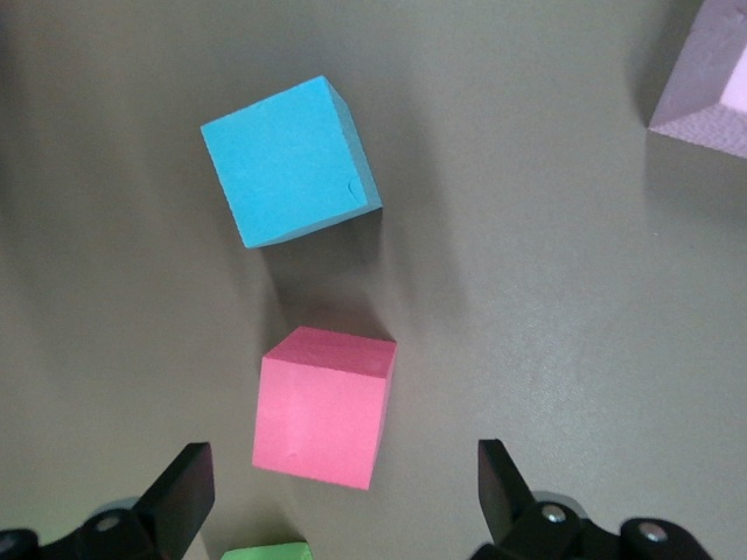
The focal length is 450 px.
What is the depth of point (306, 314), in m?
0.269
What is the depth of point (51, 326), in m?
0.292
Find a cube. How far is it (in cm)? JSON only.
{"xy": [325, 379], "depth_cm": 21.1}
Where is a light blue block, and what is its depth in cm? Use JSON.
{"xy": [288, 158], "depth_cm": 19.7}
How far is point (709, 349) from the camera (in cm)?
24.3
